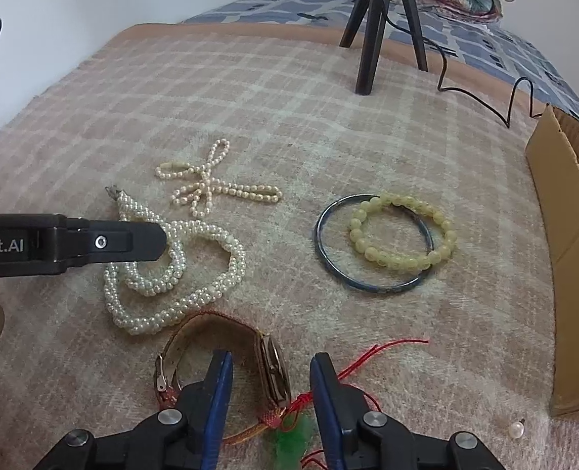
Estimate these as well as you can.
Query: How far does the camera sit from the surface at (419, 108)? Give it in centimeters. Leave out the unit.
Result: 26.7
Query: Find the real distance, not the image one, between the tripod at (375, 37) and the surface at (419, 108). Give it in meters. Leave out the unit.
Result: 0.087
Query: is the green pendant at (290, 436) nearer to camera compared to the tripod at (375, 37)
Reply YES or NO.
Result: YES
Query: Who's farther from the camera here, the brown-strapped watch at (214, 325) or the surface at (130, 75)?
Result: surface at (130, 75)
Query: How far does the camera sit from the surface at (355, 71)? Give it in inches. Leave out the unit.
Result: 12.4
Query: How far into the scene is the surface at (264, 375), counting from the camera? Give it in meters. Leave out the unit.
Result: 0.112
